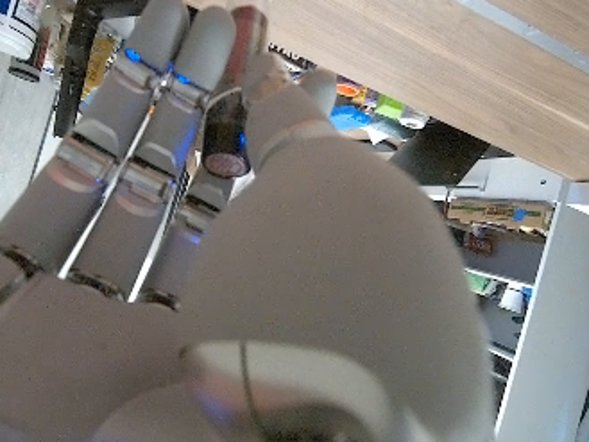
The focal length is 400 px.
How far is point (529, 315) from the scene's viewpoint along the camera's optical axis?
1.808 metres

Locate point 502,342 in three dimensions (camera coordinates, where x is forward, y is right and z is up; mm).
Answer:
(2242, 1023, -569)

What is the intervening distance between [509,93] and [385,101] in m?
0.368

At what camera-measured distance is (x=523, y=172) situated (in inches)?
75.83

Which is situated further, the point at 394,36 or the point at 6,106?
the point at 6,106

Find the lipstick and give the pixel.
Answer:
(228, 131)

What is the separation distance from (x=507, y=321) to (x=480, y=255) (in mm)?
400

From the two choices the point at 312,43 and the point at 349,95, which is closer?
the point at 312,43

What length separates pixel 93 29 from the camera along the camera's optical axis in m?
0.700

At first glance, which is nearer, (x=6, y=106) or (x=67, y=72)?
(x=67, y=72)

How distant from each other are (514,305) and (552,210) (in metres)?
0.415

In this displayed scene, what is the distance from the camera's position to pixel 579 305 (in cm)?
191.0

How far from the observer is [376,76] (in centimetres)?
64.1

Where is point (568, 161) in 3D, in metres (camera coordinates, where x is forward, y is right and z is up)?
(0.778, 0.463, 0.096)

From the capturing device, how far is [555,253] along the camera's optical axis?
182.3 cm

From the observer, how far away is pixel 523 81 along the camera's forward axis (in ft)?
1.828

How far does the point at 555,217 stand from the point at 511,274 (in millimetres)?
631

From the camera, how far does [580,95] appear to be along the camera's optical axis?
22.03 inches
